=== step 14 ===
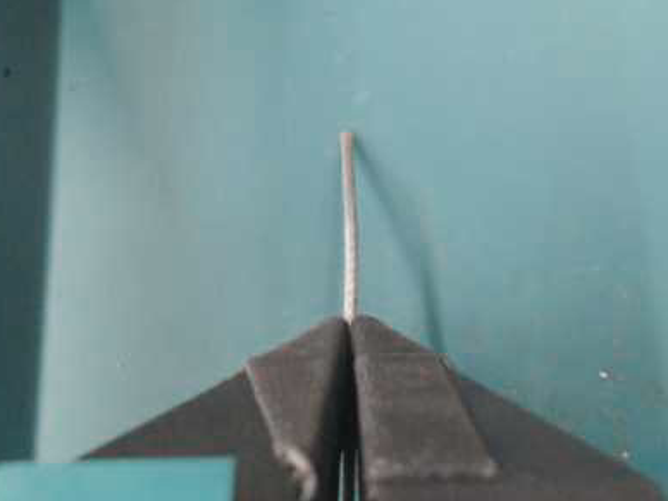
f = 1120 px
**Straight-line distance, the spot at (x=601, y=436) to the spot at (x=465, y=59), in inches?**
2.8

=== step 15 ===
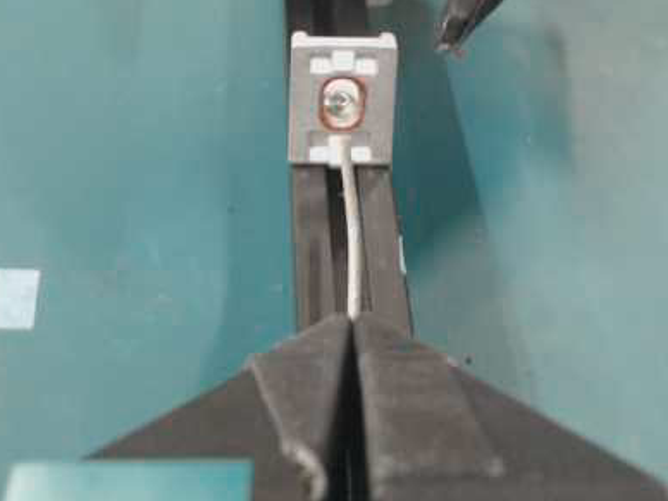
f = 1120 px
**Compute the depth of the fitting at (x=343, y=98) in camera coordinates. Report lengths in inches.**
7.9

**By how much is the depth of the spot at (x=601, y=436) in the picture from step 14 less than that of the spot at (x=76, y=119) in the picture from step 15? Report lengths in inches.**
3.7

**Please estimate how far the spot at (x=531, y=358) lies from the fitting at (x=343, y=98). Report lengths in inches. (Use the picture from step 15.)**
2.6

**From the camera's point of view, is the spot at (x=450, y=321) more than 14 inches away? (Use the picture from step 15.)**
No

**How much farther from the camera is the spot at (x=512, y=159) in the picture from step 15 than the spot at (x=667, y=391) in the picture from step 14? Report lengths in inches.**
3.6

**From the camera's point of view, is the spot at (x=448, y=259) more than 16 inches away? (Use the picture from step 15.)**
No

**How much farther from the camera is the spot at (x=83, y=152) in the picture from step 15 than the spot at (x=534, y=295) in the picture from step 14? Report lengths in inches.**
3.0

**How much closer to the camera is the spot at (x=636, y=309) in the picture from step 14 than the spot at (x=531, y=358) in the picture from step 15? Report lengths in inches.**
1.7

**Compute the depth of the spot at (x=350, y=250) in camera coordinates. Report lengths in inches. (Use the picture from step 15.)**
7.5

